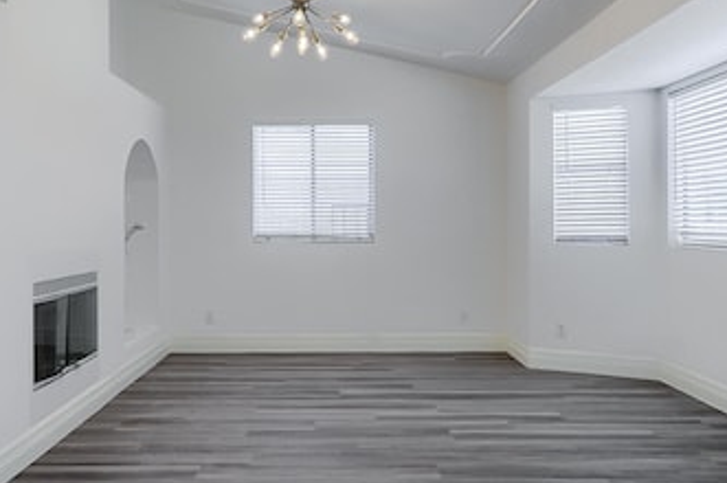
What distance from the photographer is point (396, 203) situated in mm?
7033

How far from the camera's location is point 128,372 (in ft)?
18.6

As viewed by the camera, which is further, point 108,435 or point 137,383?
point 137,383

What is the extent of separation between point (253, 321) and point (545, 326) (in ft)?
9.77

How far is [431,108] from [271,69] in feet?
5.75

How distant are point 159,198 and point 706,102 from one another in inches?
198

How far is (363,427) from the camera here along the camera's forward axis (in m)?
4.51

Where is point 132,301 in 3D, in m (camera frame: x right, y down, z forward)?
(-2.30, 0.59, 6.64)

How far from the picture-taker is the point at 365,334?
7.07 metres

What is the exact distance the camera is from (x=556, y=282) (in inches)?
244

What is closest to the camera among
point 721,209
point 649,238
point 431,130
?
point 721,209

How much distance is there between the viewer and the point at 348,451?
4.02 meters

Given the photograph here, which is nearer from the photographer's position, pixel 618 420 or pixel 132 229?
pixel 618 420

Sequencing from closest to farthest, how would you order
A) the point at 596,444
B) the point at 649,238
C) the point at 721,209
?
the point at 596,444 → the point at 721,209 → the point at 649,238

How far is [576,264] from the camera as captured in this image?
609 centimetres

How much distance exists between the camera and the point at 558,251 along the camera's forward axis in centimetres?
617

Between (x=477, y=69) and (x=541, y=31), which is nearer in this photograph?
(x=541, y=31)

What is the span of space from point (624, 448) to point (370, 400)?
6.26ft

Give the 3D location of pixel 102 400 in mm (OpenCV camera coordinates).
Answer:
(-1953, 1183, 5017)

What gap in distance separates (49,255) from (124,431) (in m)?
1.26

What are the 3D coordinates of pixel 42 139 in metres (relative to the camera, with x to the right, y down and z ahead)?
(-1.92, -0.62, 3.95)

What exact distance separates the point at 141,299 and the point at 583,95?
4.68 meters

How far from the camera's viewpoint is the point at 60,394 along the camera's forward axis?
14.1 ft
